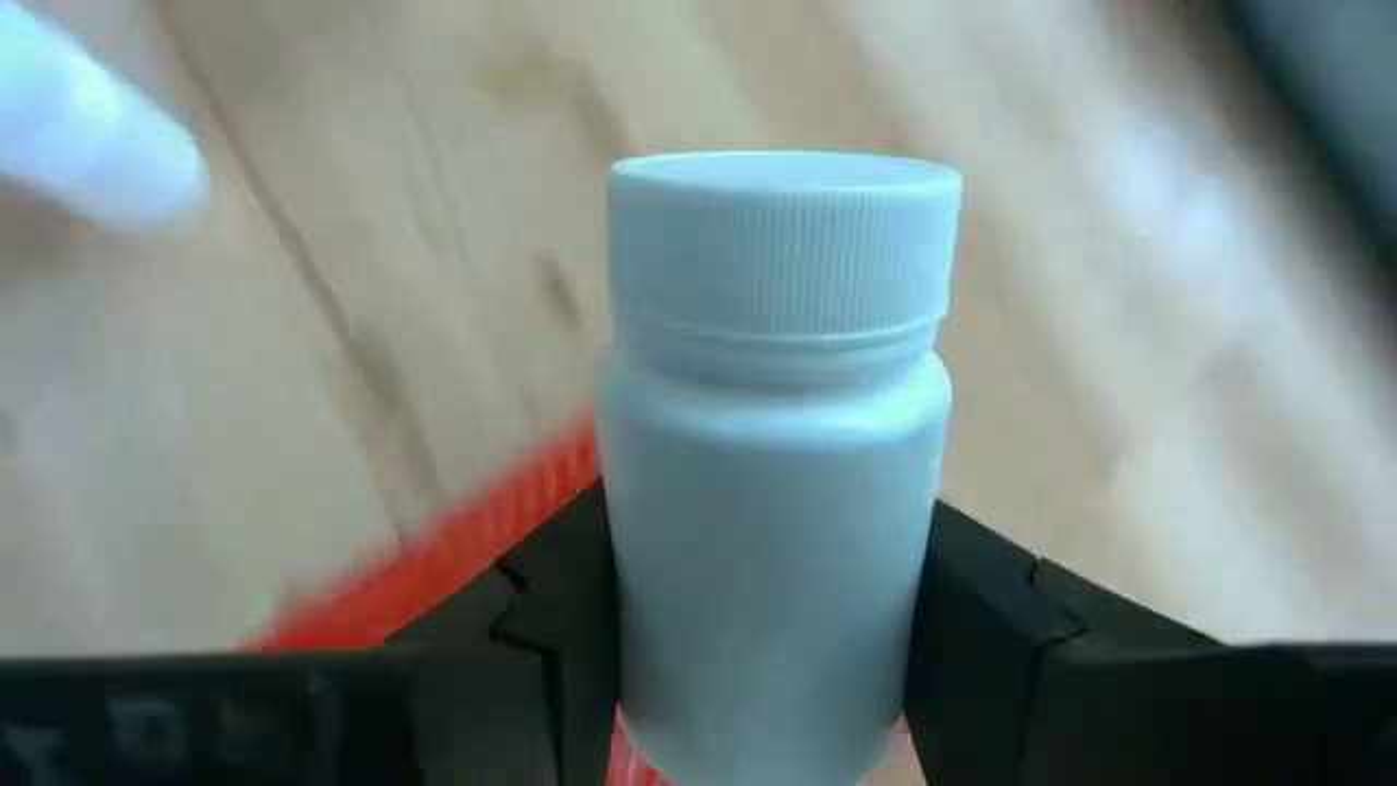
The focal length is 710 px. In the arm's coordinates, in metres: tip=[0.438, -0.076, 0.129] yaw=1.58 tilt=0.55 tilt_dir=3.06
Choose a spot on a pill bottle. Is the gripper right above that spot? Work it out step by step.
Pill bottle: pixel (778, 437)
Where the gripper would land: (765, 507)
Gap right in the image ≈ -0.007 m
Gap up in the image ≈ 0.004 m
Image right, in the arm's axes = (cos(yaw), sin(yaw)) = (cos(1.58), sin(1.58)) = (-0.009, 1.000)
Image up, in the arm's axes = (-sin(yaw), cos(yaw)) = (-1.000, -0.009)
Move = gap right * image right + gap up * image up = -0.007 * (-0.009, 1.000) + 0.004 * (-1.000, -0.009) = (-0.004, -0.007) m
Goal = tip + move = (0.438, -0.076) + (-0.004, -0.007) = (0.434, -0.083) m
Length of the move = sqrt((-0.004)^2 + (-0.007)^2) = 0.008 m
Lined up (within 0.02 m)? 0.008 < 0.02, so yes
